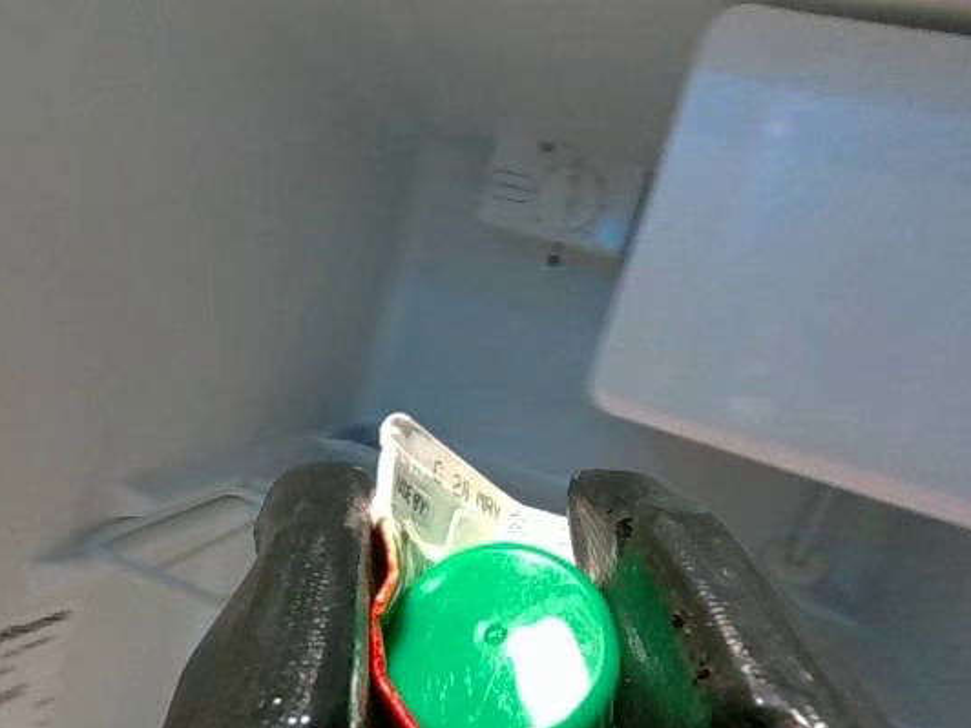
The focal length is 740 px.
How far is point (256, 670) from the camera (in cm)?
6.1
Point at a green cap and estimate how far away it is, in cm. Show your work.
Location: (504, 679)
Endpoints: (418, 726), (614, 628)
Size in pixels = sqrt((614 - 418)^2 + (726 - 628)^2) = 219 px
Real size: about 2.3 cm
Depth = focal length * real size / size in pixels = 740 * 2.3 / 219 = 7.8 cm
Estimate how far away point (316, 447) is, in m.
0.390
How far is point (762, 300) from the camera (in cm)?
17.7
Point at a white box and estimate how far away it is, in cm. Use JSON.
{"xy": [822, 272], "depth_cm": 17.2}
